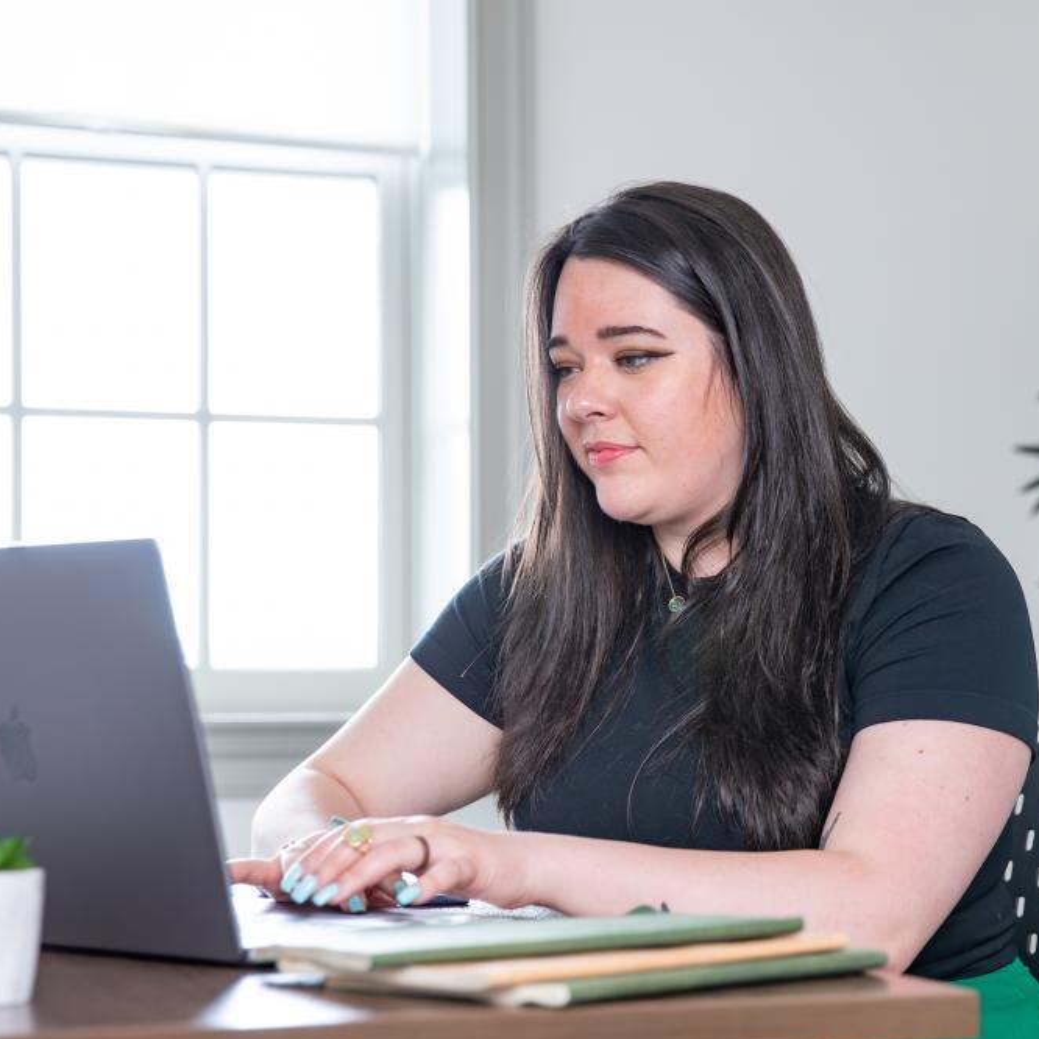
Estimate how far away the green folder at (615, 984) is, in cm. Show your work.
Edges: (449, 998), (883, 956)
Physical size ≈ 22.2 cm
Apparent size = sqrt((883 - 449)^2 + (998 - 956)^2) = 436 px
Focal length ≈ 1820 px
Distance from the camera = focal length * physical size / apparent size = 1820 * 22.2 / 436 = 92.7 cm
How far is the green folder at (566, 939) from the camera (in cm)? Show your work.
Edges: (273, 956), (794, 920)
Physical size ≈ 27.9 cm
Apparent size = sqrt((794 - 273)^2 + (956 - 920)^2) = 522 px
Distance from the camera = focal length * physical size / apparent size = 1820 * 27.9 / 522 = 97.3 cm
